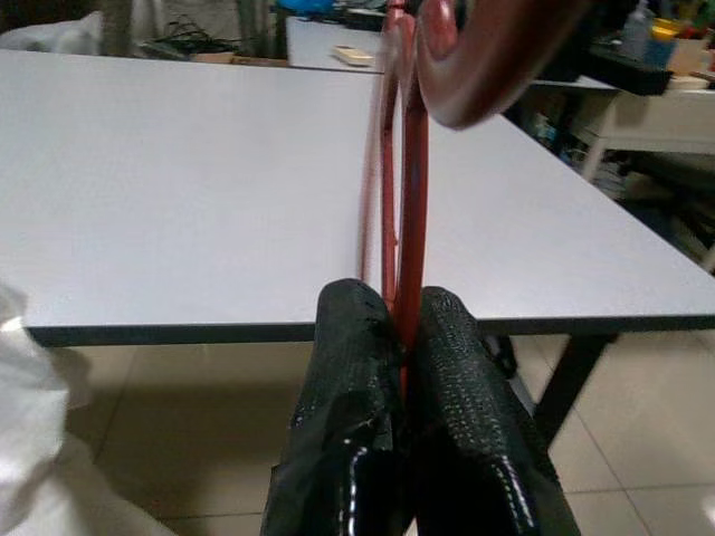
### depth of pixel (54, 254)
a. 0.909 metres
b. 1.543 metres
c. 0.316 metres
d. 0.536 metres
c

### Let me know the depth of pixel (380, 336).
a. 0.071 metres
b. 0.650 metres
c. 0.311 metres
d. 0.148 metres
a

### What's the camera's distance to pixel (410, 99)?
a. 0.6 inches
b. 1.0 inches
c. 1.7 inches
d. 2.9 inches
d

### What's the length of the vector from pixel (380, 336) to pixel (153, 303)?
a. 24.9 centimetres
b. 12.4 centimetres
a

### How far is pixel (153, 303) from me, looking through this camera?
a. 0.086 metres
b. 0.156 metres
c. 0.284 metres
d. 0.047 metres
c

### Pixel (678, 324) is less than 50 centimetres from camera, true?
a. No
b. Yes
b

